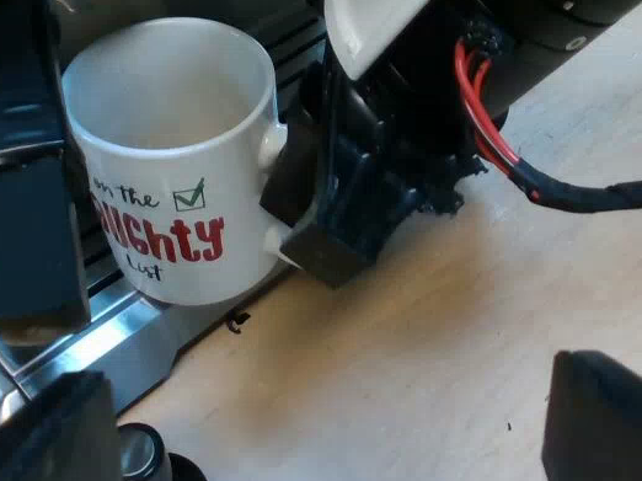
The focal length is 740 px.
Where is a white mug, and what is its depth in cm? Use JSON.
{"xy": [169, 158], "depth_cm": 26.5}
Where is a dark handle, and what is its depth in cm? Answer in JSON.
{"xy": [22, 169], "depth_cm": 19.2}
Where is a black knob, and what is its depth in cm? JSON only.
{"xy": [150, 479], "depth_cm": 27.7}
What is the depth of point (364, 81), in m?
0.217
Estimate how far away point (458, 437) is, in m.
0.357
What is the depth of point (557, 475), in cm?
11.6
